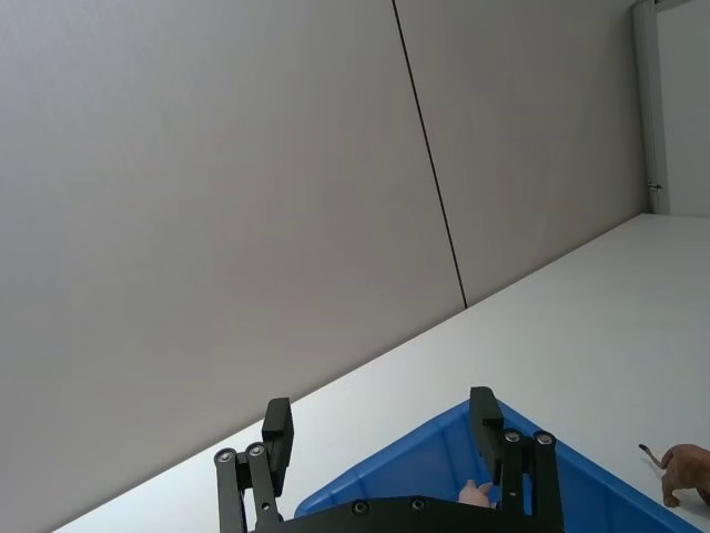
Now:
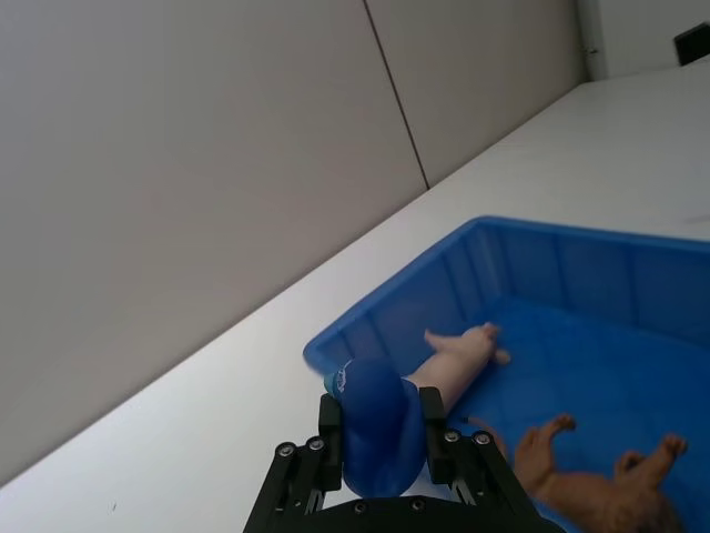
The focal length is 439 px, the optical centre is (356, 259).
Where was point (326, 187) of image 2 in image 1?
[363, 299]
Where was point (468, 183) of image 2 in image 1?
[502, 312]
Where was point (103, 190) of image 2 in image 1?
[164, 292]
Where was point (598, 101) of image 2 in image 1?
[652, 241]
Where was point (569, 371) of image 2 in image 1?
out of view
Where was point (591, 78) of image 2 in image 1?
[653, 210]
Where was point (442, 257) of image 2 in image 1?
[440, 432]
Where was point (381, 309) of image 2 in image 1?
[373, 478]
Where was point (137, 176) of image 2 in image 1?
[194, 281]
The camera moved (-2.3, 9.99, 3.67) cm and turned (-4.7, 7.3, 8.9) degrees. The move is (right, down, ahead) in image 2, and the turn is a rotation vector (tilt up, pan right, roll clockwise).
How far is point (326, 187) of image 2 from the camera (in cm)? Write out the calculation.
Same point in image 1: (363, 299)
Lens distortion: small
Without the rotation = (363, 299) rotated by (4.7, -7.3, -8.9) degrees = (310, 266)
Disparity in y = 266 − 187 = 79 px
Pixels from centre = 266 − 259 = 7 px
Depth = (focal length × move down − pixels from centre × move ahead) ÷ disparity = (439 × 9.99 − 7 × 3.67) ÷ 79 = (4385.61 − 25.69) ÷ 79 = 4359.92 ÷ 79 = 55.2 cm
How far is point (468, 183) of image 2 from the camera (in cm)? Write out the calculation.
Same point in image 1: (502, 312)
Lens distortion: small
Without the rotation = (502, 312) rotated by (4.7, -7.3, -8.9) degrees = (445, 257)
Disparity in y = 257 − 183 = 74 px
Pixels from centre = 257 − 259 = -2 px
Depth = (focal length × move down − pixels from centre × move ahead) ÷ disparity = (439 × 9.99 − (-2) × 3.67) ÷ 74 = (4385.61 − (-7.34)) ÷ 74 = 4392.95 ÷ 74 = 59.4 cm
